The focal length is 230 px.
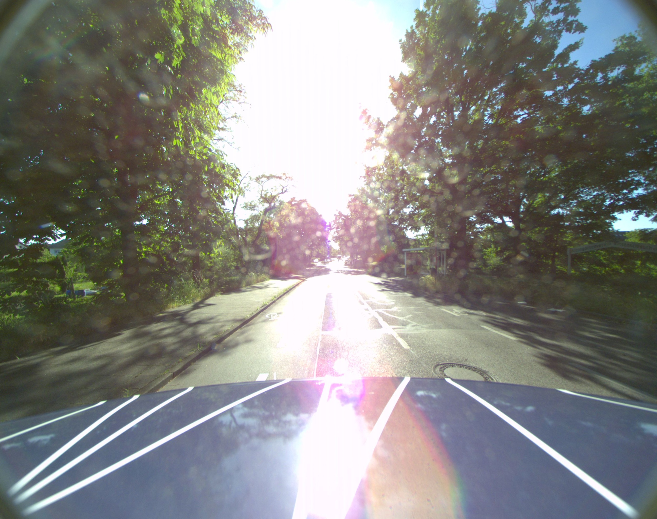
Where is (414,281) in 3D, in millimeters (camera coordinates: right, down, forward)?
(6334, 1473, 17249)

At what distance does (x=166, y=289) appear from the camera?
9.38 metres

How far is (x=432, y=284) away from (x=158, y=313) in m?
11.7

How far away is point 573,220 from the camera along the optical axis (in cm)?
1145

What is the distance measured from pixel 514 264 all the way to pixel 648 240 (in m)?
6.60

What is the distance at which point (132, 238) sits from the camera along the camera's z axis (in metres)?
7.87

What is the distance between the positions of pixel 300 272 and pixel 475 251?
23849 mm

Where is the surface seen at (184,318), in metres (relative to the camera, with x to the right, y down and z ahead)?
(-4.19, 1.62, 6.64)

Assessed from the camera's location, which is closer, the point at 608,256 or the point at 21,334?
the point at 21,334

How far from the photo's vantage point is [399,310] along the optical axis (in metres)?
7.97

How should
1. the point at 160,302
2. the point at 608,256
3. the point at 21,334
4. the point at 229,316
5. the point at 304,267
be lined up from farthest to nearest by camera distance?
the point at 304,267 > the point at 608,256 > the point at 160,302 > the point at 229,316 > the point at 21,334

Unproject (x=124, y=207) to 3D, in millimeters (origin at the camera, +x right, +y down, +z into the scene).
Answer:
(-6548, -1726, 7360)

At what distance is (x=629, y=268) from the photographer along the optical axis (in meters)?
16.1

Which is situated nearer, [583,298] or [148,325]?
[148,325]

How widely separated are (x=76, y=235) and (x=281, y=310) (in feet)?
28.7

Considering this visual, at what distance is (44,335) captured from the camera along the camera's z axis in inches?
170

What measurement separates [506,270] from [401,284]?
11.6 meters

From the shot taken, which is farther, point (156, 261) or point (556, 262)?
point (556, 262)

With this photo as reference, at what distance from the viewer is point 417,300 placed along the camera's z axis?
998 centimetres

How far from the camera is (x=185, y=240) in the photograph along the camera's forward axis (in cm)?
961

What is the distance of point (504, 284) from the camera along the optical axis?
11.0m

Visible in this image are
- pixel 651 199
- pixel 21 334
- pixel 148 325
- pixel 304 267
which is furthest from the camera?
pixel 304 267

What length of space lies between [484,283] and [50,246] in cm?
1682
